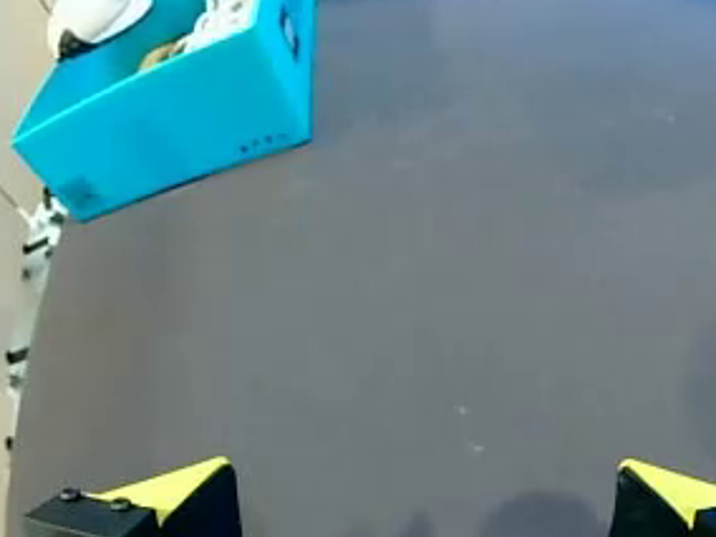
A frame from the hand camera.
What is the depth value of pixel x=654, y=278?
It's about 12.9 inches away.
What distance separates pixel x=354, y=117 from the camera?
Depth: 20.4 inches.
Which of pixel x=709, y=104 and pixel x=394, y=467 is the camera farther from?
pixel x=709, y=104
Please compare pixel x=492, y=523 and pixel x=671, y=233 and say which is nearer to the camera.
Pixel x=492, y=523.
